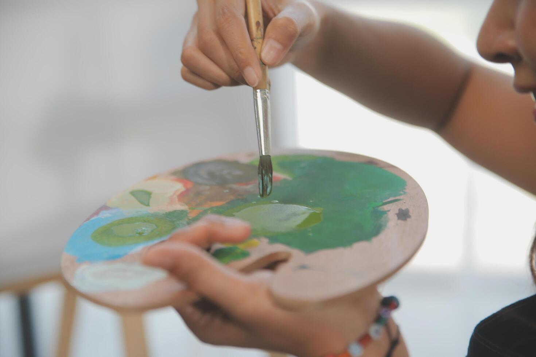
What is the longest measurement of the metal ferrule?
~46 mm
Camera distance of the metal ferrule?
~493 mm
